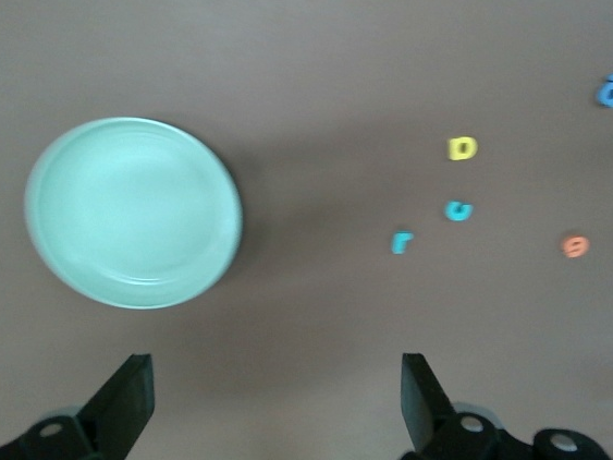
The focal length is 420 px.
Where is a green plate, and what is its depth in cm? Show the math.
Pixel: (133, 204)
Endpoints: (133, 118), (133, 307)
Span in pixels = 307 - 118 = 189 px
Real span ≈ 19.5 cm
Distance = focal length · real span / span in pixels = 420 · 19.5 / 189 = 43.3 cm
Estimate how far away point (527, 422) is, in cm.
57.4
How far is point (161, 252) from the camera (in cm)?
44.4
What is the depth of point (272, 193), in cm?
44.5
